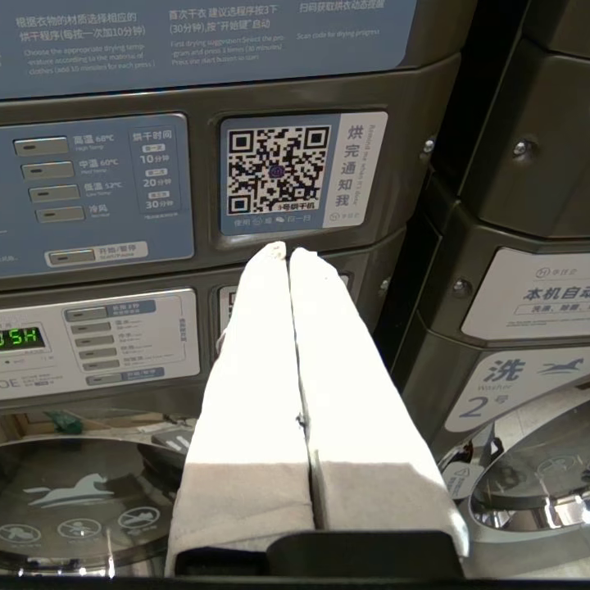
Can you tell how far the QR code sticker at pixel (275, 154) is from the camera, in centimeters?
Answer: Close to 32.7 cm.
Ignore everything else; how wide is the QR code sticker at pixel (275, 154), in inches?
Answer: Looks like 2.5 in.
